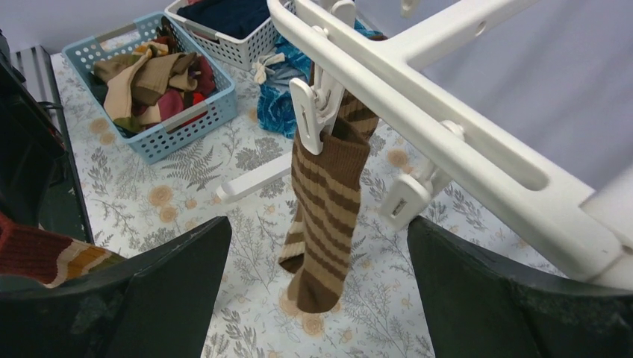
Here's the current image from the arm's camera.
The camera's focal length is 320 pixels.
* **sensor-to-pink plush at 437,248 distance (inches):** Not visible
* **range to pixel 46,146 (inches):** 9.4
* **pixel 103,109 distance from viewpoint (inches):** 21.0
